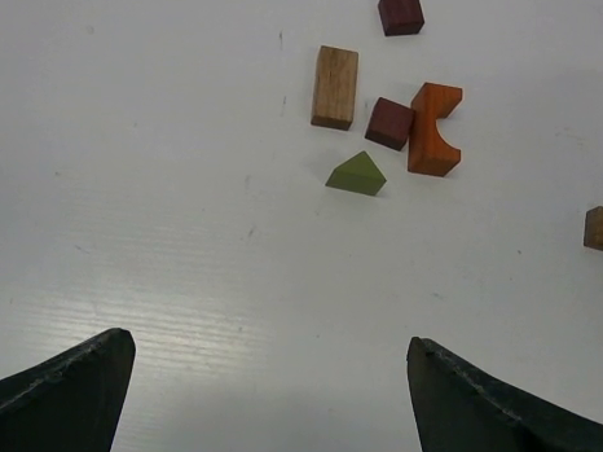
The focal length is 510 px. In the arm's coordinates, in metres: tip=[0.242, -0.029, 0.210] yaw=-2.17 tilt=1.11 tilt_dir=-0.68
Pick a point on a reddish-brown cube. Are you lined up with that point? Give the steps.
Reddish-brown cube: pixel (388, 127)
Going straight down, the gripper lands at: (234, 377)
Offset right in the image ≈ 0.108 m
Offset up in the image ≈ 0.183 m
Image right, in the arm's axes = (cos(yaw), sin(yaw)) = (cos(-2.17), sin(-2.17)) = (-0.564, -0.826)
Image up, in the arm's axes = (-sin(yaw), cos(yaw)) = (0.826, -0.564)
Move = offset right × image right + offset up × image up = 0.108 × (-0.564, -0.826) + 0.183 × (0.826, -0.564) = (0.090, -0.192) m
Goal = tip + move = (0.242, -0.029) + (0.090, -0.192) = (0.332, -0.221) m
Length of the move = √(0.090² + (-0.192)²) = 0.212 m
Lined up (within 0.02 m)? 0.212 ≥ 0.02, so no
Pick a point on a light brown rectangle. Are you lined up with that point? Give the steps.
Light brown rectangle: pixel (337, 64)
Going straight down, the gripper lands at: (234, 377)
Offset right in the image ≈ 0.069 m
Offset up in the image ≈ 0.230 m
Image right, in the arm's axes = (cos(yaw), sin(yaw)) = (cos(-2.17), sin(-2.17)) = (-0.564, -0.826)
Image up, in the arm's axes = (-sin(yaw), cos(yaw)) = (0.826, -0.564)
Move = offset right × image right + offset up × image up = 0.069 × (-0.564, -0.826) + 0.230 × (0.826, -0.564) = (0.151, -0.187) m
Goal = tip + move = (0.242, -0.029) + (0.151, -0.187) = (0.393, -0.216) m
Length of the move = √(0.151² + (-0.187)²) = 0.240 m
Lined up (within 0.02 m)? 0.240 ≥ 0.02, so no
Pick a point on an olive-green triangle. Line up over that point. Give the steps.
Olive-green triangle: pixel (357, 174)
Going straight down, the gripper lands at: (234, 377)
Offset right in the image ≈ 0.079 m
Offset up in the image ≈ 0.138 m
Image right, in the arm's axes = (cos(yaw), sin(yaw)) = (cos(-2.17), sin(-2.17)) = (-0.564, -0.826)
Image up, in the arm's axes = (-sin(yaw), cos(yaw)) = (0.826, -0.564)
Move = offset right × image right + offset up × image up = 0.079 × (-0.564, -0.826) + 0.138 × (0.826, -0.564) = (0.069, -0.143) m
Goal = tip + move = (0.242, -0.029) + (0.069, -0.143) = (0.311, -0.172) m
Length of the move = √(0.069² + (-0.143)²) = 0.159 m
Lined up already (within 0.02 m)? 0.159 ≥ 0.02, so no
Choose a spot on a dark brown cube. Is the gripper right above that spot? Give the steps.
Dark brown cube: pixel (400, 11)
Going straight down, the gripper lands at: (234, 377)
Offset right in the image ≈ 0.120 m
Offset up in the image ≈ 0.283 m
Image right, in the arm's axes = (cos(yaw), sin(yaw)) = (cos(-2.17), sin(-2.17)) = (-0.564, -0.826)
Image up, in the arm's axes = (-sin(yaw), cos(yaw)) = (0.826, -0.564)
Move = offset right × image right + offset up × image up = 0.120 × (-0.564, -0.826) + 0.283 × (0.826, -0.564) = (0.166, -0.259) m
Goal = tip + move = (0.242, -0.029) + (0.166, -0.259) = (0.408, -0.288) m
Length of the move = √(0.166² + (-0.259)²) = 0.308 m
Lined up (within 0.02 m)? 0.308 ≥ 0.02, so no
